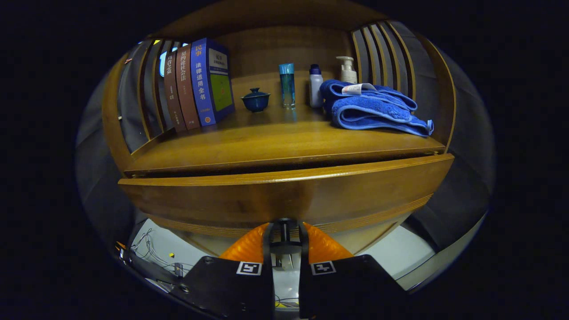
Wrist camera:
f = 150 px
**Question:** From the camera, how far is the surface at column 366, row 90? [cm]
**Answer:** approx. 16.4 centimeters

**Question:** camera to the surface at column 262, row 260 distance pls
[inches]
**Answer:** approx. 2.8 inches

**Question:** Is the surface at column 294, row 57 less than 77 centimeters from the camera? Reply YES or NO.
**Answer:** YES

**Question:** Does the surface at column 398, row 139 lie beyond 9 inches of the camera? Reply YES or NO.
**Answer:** NO

